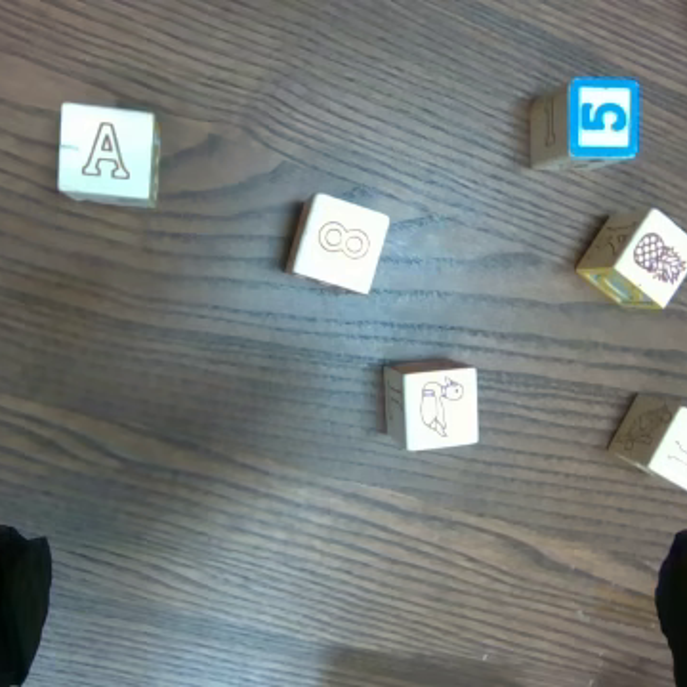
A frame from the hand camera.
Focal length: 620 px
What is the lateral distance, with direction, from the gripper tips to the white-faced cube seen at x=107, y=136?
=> 3.0 in to the left
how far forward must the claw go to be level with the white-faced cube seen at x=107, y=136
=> Around 5.8 in
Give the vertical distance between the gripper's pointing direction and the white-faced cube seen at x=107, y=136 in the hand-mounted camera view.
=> 1.7 in up
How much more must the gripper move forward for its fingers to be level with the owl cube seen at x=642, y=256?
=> Around 6.7 in
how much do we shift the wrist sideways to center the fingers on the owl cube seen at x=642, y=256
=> 5.0 in to the right
